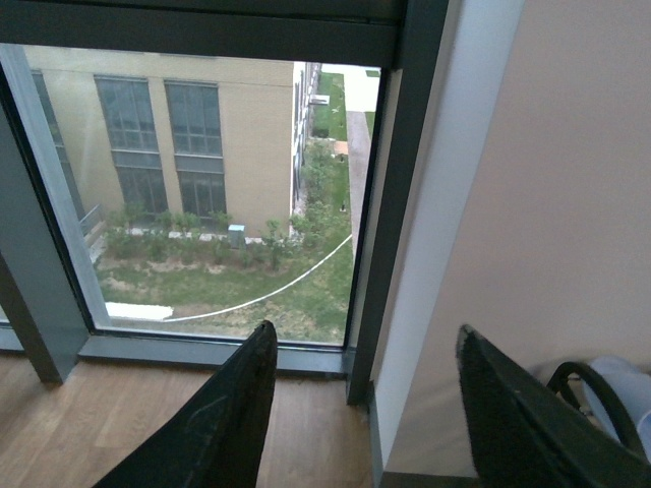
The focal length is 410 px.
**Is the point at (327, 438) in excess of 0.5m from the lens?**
Yes

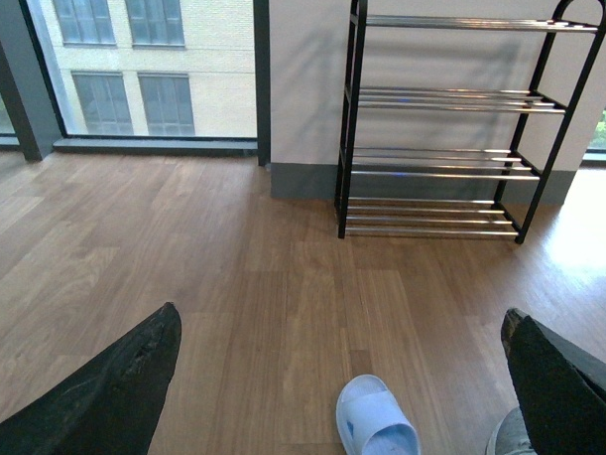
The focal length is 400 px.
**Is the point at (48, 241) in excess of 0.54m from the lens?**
Yes

